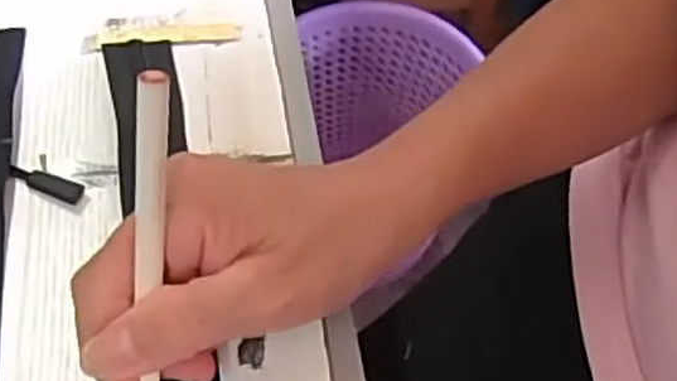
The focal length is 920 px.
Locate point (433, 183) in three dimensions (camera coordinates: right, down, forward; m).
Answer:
(0.034, -0.003, 0.331)

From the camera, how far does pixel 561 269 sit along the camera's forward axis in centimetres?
51.3

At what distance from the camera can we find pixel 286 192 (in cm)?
31.6

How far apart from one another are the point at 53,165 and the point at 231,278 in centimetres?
13.2

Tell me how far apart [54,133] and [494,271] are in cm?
25.1

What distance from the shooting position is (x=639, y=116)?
15.97 inches

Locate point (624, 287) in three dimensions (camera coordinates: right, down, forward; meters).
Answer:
(0.136, 0.045, 0.444)

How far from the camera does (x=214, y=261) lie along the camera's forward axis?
0.297 meters

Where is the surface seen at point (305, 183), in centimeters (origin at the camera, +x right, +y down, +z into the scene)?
(-1.2, -0.3, 32.3)

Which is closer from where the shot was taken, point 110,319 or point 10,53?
point 110,319

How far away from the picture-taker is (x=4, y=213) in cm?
37.3

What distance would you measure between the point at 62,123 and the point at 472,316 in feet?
0.820

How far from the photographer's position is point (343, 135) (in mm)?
1205

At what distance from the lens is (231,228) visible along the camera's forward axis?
297 mm

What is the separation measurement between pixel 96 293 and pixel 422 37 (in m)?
0.784

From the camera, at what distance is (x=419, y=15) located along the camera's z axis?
1014 mm

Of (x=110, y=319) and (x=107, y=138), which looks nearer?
(x=110, y=319)

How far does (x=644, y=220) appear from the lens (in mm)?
429

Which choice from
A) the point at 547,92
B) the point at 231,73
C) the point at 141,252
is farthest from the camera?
the point at 231,73

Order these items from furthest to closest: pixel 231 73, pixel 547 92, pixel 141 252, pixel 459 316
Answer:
1. pixel 459 316
2. pixel 231 73
3. pixel 547 92
4. pixel 141 252

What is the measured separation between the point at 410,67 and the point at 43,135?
0.743m

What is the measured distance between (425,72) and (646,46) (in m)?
0.698
